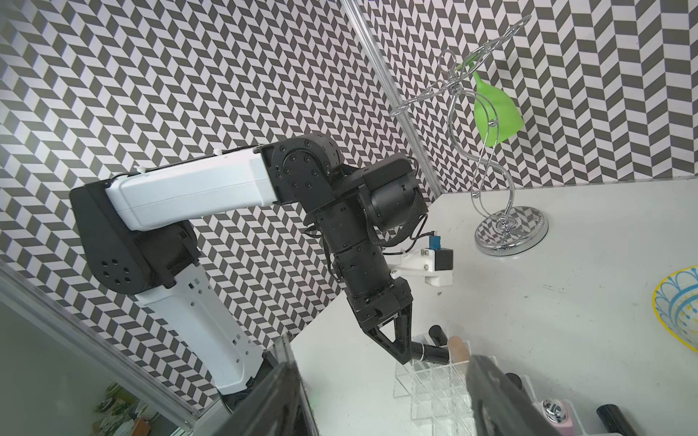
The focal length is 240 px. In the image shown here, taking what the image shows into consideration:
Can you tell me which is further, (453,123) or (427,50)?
(453,123)

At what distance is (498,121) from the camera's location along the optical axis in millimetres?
479

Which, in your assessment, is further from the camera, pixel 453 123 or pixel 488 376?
pixel 453 123

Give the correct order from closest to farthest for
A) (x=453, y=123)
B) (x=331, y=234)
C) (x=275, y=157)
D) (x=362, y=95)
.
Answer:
(x=275, y=157), (x=331, y=234), (x=453, y=123), (x=362, y=95)

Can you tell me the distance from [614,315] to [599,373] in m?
0.08

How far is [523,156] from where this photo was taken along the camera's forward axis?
1.993 feet

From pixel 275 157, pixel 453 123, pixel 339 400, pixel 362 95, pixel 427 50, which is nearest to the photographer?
pixel 275 157

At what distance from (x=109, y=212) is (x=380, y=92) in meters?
0.76

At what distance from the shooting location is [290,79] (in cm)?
66.8

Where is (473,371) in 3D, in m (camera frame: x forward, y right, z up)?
(0.084, 0.036, -0.046)

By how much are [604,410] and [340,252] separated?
300mm

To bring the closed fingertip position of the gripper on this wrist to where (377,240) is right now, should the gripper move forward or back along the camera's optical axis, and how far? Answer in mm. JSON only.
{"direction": "forward", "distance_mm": 181}

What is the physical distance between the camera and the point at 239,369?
1.236ft

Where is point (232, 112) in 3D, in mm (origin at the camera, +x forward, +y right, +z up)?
(606, -338, 270)

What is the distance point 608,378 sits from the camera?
0.866ft

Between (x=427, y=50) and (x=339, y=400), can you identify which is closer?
(x=339, y=400)

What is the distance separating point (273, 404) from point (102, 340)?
685 mm

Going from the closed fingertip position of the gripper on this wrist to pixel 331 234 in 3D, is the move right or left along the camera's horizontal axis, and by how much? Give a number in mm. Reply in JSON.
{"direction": "left", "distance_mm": 45}

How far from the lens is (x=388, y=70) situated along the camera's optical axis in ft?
2.55

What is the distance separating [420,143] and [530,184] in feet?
1.20

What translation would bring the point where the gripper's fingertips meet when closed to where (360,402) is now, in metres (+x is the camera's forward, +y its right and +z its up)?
(0.302, -0.019, -0.214)

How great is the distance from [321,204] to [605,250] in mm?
438

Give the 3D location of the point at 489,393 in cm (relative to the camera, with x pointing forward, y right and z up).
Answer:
(7.3, 3.6, -4.6)

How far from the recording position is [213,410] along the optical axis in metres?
0.58

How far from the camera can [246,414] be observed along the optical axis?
0.208 feet

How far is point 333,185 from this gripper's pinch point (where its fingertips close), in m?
0.19

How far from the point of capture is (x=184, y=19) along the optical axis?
54.2 cm
